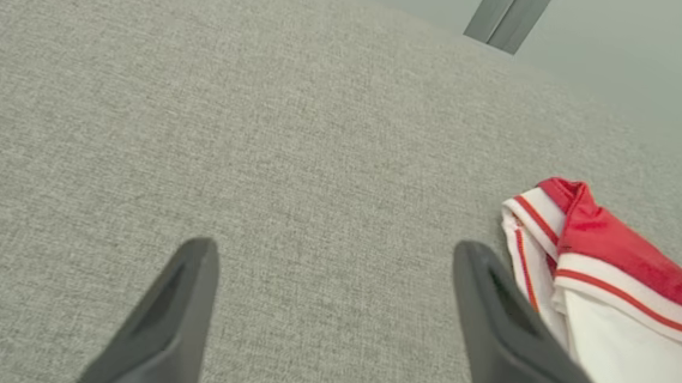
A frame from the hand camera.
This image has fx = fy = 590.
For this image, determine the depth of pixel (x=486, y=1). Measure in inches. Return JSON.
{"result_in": 28.6}
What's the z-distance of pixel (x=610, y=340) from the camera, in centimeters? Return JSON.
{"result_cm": 22.6}
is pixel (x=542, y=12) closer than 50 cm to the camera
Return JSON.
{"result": false}
